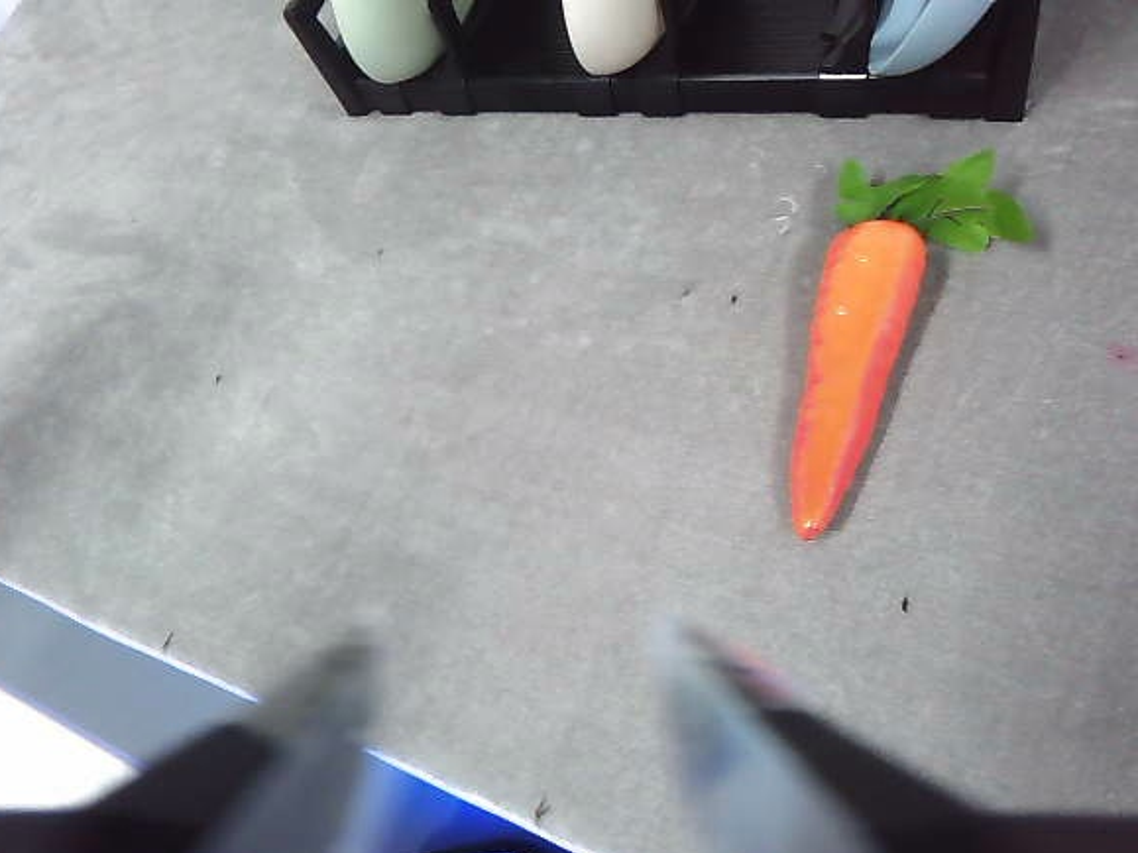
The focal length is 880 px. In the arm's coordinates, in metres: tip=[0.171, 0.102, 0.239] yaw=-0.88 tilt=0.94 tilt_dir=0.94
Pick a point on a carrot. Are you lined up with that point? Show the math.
Carrot: at (877, 256)
Going straight down, the gripper lands at: (717, 848)
Error right in the picture ≈ 0.094 m
Error up in the picture ≈ 0.217 m
Picture right, in the arm's axes = (cos(yaw), sin(yaw)) = (cos(-0.88), sin(-0.88)) = (0.637, -0.771)
Picture up, in the arm's axes = (-sin(yaw), cos(yaw)) = (0.771, 0.637)
Move = error right · picture right + error up · picture up = 0.094 · (0.637, -0.771) + 0.217 · (0.771, 0.637) = (0.227, 0.066) m
Target = tip + move = (0.171, 0.102) + (0.227, 0.066) = (0.398, 0.168) m
Length of the move = √(0.227² + 0.066²) = 0.236 m
Lined up (within 0.02 m)? 0.236 ≥ 0.02, so no
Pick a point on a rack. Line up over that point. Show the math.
Rack: at (730, 54)
Going straight down, the gripper lands at: (717, 848)
Error right in the picture ≈ 0.050 m
Error up in the picture ≈ 0.392 m
Picture right, in the arm's axes = (cos(yaw), sin(yaw)) = (cos(-0.88), sin(-0.88)) = (0.637, -0.771)
Picture up, in the arm's axes = (-sin(yaw), cos(yaw)) = (0.771, 0.637)
Move = error right · picture right + error up · picture up = 0.050 · (0.637, -0.771) + 0.392 · (0.771, 0.637) = (0.334, 0.211) m
Target = tip + move = (0.171, 0.102) + (0.334, 0.211) = (0.505, 0.313) m
Length of the move = √(0.334² + 0.211²) = 0.395 m
Lined up to begin with (within 0.02 m)? 0.395 ≥ 0.02, so no
